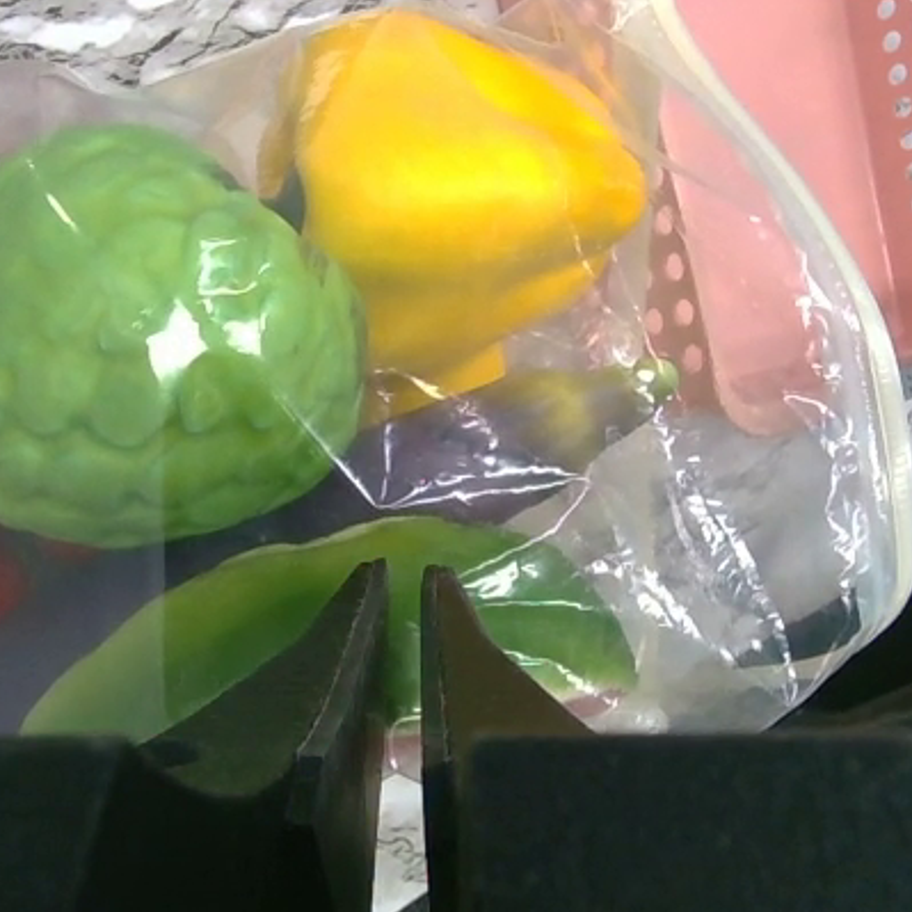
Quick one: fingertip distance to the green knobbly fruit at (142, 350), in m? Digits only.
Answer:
0.06
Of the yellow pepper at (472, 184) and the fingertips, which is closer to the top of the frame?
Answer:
the yellow pepper at (472, 184)
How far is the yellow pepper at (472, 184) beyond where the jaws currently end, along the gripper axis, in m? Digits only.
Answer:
0.07
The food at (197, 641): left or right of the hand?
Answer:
left
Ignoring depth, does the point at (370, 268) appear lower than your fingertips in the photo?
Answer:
no
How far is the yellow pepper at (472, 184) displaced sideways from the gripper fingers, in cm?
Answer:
right 1
